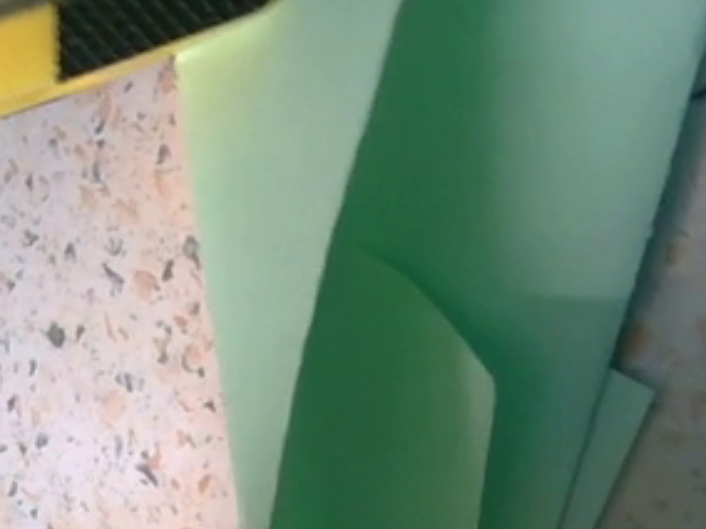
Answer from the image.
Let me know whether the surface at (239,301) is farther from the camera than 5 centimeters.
yes
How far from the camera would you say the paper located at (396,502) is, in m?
0.091
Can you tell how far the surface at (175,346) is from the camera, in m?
0.119
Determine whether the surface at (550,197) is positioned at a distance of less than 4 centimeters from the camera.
no
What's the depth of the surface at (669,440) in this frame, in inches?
3.2
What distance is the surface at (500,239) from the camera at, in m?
0.085
